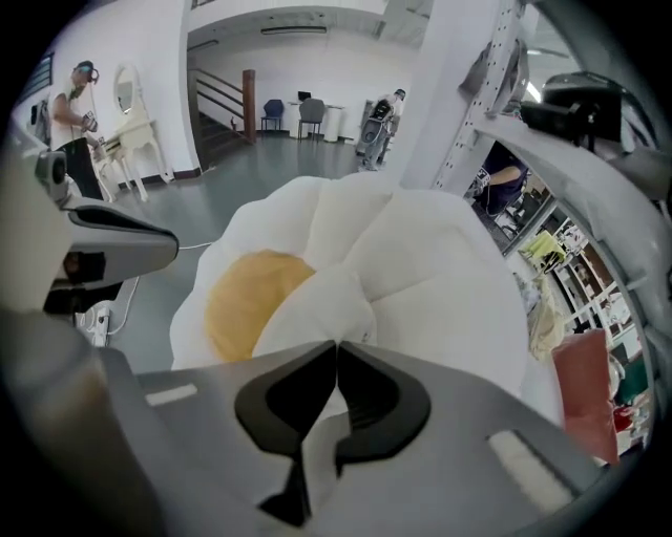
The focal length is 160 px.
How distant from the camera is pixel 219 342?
30.6cm

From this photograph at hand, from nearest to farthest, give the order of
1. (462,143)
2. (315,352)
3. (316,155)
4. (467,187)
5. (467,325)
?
(315,352)
(467,325)
(462,143)
(467,187)
(316,155)

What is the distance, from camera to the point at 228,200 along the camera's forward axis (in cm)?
102.8

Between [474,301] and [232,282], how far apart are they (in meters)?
0.55

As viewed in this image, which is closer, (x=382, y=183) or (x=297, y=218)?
(x=382, y=183)

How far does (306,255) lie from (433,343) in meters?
0.43

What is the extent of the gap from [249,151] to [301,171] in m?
1.12

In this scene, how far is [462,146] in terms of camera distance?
0.28 meters

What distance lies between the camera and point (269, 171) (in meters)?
1.43

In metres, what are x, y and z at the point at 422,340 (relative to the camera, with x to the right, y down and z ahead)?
(0.117, 0.108, 0.200)

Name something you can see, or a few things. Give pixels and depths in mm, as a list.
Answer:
- pillow (420, 273): 249 mm

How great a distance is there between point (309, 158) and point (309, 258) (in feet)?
6.37

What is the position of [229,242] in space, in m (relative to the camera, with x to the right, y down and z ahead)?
(-0.386, -0.076, 0.486)

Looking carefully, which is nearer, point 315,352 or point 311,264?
point 315,352

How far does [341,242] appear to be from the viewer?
435mm

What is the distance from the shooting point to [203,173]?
4.123ft

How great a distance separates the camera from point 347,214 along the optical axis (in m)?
0.42

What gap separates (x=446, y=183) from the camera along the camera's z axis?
37.0 centimetres
